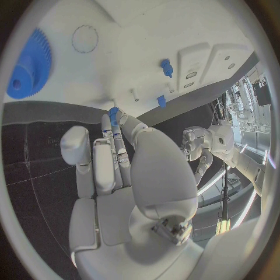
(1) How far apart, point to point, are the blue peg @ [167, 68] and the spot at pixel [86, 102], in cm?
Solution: around 13.6 centimetres
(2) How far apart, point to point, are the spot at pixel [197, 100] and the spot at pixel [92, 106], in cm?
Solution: around 43.1 centimetres
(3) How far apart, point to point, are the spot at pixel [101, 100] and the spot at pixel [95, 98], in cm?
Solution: around 1.1 centimetres
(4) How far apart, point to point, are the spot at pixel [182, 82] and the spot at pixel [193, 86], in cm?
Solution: around 6.2 centimetres
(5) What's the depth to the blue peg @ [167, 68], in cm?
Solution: around 8.8 centimetres
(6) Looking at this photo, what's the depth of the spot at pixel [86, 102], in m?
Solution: around 0.115 metres
